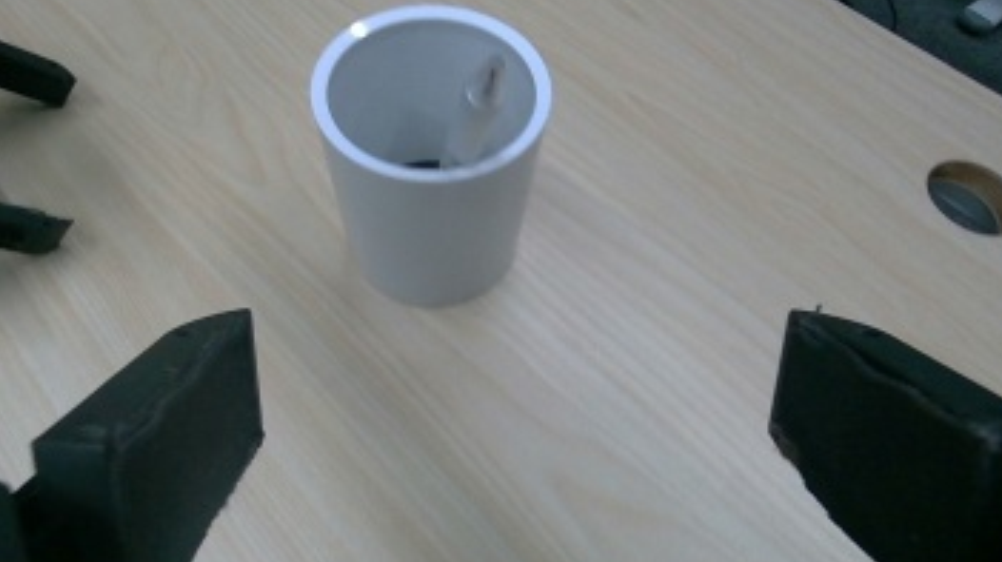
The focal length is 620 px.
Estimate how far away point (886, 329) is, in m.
0.291
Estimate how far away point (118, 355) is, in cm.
26.9
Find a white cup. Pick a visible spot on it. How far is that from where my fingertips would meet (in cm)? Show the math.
Where the fingertips would meet: at (510, 332), depth ≈ 11.2 cm
White cup: at (429, 218), depth ≈ 22.2 cm
Forward = object depth − fingertip depth = 22.2 − 11.2 = 11.0 cm
Right of the fingertips ≈ -2.0 cm
Down from the fingertips ≈ -3.4 cm
Total distance = √(forward² + right² + down²) = √(11.0² + (-2.0)² + (-3.4)²) = 11.7 cm
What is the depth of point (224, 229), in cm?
30.1
